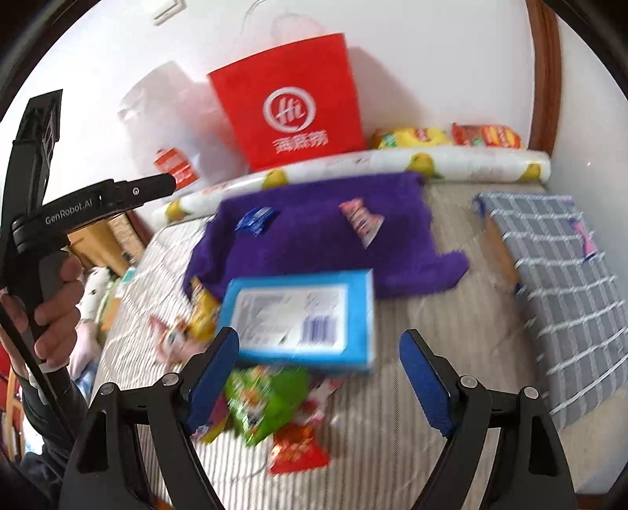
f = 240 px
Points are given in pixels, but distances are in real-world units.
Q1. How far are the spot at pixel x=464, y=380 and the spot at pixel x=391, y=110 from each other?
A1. Taking depth into account, the spot at pixel x=464, y=380 and the spot at pixel x=391, y=110 are 52.1 centimetres apart.

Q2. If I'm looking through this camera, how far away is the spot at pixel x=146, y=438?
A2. In this image, the depth of the spot at pixel x=146, y=438 is roughly 20.6 centimetres.

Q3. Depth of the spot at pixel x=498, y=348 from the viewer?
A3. In camera coordinates, the spot at pixel x=498, y=348 has a depth of 19.7 centimetres.

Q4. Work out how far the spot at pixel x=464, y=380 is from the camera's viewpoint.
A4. Seen from the camera, the spot at pixel x=464, y=380 lies at a depth of 6.9 centimetres.

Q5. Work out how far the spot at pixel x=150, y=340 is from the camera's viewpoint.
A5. In this image, the depth of the spot at pixel x=150, y=340 is roughly 30.9 centimetres.

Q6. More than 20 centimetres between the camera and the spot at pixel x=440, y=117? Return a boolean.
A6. True

